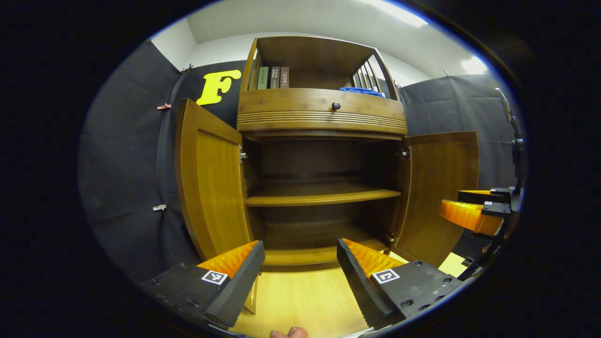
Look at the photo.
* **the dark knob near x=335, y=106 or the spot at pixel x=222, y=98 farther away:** spot at pixel x=222, y=98
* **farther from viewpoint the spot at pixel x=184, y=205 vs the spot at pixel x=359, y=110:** spot at pixel x=359, y=110
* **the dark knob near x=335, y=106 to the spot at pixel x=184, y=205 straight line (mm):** 420
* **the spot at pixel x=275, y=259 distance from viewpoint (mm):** 499
